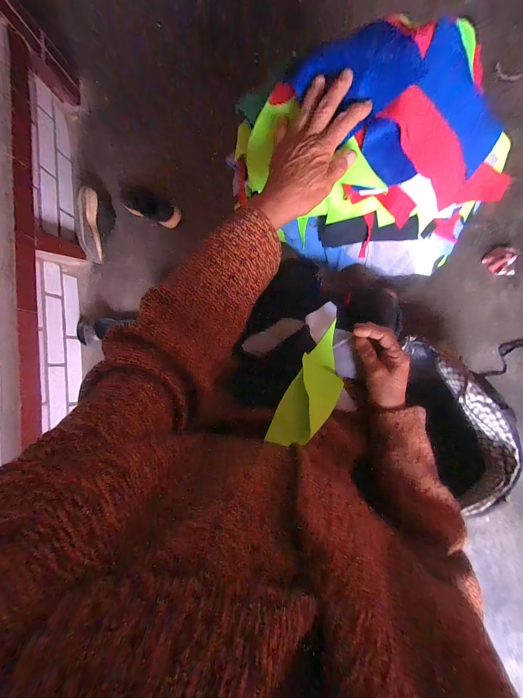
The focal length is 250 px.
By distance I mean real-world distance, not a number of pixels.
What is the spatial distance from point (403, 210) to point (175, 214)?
82.3 centimetres

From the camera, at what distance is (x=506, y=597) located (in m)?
0.717

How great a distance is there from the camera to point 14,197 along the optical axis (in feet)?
2.444

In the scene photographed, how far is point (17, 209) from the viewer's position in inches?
29.26

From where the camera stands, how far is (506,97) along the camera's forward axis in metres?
0.861

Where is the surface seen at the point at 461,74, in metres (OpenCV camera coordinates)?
(0.246, -0.337, 0.304)

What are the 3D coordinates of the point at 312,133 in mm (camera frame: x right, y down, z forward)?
(57, -241, 277)

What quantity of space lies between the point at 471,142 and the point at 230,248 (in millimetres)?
354

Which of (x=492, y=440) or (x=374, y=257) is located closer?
(x=374, y=257)

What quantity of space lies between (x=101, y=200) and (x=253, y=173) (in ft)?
2.775

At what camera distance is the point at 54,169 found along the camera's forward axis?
93.6 cm

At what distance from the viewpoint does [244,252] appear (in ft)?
0.885

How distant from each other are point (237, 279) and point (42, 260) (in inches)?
36.54

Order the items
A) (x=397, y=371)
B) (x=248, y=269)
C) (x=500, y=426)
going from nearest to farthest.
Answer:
(x=248, y=269), (x=397, y=371), (x=500, y=426)

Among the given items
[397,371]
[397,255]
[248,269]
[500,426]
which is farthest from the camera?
[500,426]

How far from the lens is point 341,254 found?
0.435m

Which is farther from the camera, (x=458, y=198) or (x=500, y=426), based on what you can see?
(x=500, y=426)

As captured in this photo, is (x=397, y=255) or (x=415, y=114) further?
(x=397, y=255)

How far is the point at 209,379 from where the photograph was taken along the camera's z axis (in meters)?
0.280

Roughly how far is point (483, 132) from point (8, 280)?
1.110 m

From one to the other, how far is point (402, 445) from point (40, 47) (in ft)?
5.516

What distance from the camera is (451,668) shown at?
0.808 ft

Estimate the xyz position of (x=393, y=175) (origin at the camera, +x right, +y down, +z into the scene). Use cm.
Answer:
(16.5, -21.8, 31.0)
